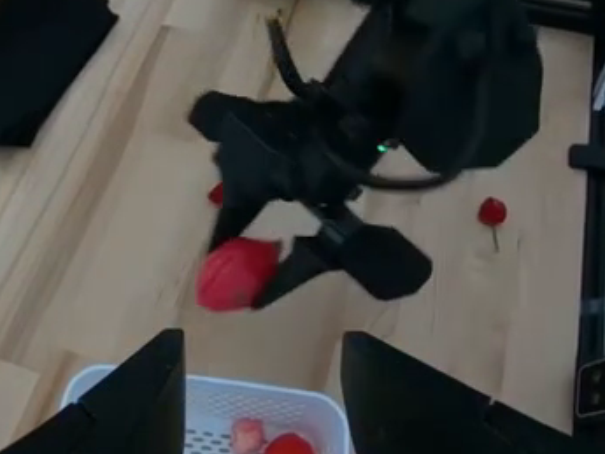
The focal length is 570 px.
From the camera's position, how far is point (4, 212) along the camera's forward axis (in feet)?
1.70

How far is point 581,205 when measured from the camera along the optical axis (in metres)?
0.59

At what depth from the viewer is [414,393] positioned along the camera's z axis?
7.9cm

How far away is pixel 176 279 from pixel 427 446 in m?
0.45

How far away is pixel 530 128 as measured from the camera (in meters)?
0.28

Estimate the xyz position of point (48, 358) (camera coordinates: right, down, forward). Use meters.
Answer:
(-0.218, 0.113, 0.456)

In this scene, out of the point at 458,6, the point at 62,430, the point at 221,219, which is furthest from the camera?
the point at 221,219

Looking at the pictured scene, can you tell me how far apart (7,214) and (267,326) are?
0.28m

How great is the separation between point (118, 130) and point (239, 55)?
0.544 ft

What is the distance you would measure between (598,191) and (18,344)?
1.853 ft

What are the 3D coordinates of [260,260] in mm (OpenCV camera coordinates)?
(-30, 23, 392)

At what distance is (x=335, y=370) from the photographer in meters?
0.48

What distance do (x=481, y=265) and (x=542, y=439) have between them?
49.6cm

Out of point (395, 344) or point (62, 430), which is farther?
point (395, 344)

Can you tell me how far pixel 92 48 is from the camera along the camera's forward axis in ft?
2.07

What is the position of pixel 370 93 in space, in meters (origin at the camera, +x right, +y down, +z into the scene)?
(0.035, -0.071, 0.321)

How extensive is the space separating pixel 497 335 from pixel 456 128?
0.962ft

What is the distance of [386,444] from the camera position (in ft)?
0.28

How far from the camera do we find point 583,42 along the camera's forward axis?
705mm

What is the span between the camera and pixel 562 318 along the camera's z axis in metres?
0.53

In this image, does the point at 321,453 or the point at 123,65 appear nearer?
the point at 321,453

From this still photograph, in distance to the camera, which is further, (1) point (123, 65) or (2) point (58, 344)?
(1) point (123, 65)

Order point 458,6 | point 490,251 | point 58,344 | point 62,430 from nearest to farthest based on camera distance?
point 62,430, point 458,6, point 58,344, point 490,251
